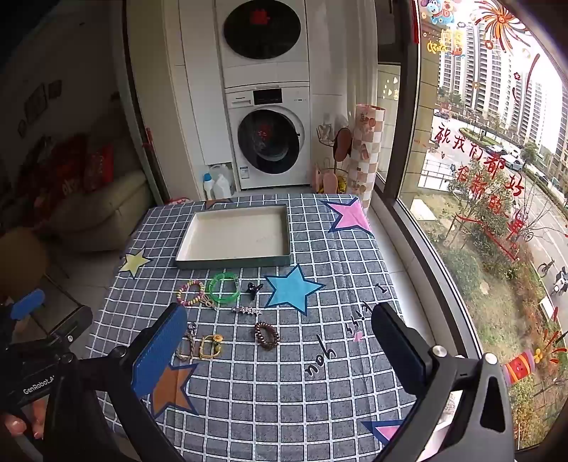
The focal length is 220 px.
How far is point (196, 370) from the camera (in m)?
0.35
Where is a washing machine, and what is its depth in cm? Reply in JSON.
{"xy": [269, 121], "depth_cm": 132.9}
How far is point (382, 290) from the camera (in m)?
0.45
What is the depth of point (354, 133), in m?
1.09
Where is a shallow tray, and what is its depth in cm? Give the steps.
Pixel: (243, 236)
Endpoints: (182, 240), (289, 235)
Apparent span = sqrt((289 - 182)^2 + (240 - 235)^2) = 107 px
True span: about 30.5 cm
Distance = focal length * true span / apparent span = 220 * 30.5 / 107 = 62.7 cm
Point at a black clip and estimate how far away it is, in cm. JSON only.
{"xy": [253, 289], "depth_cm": 47.7}
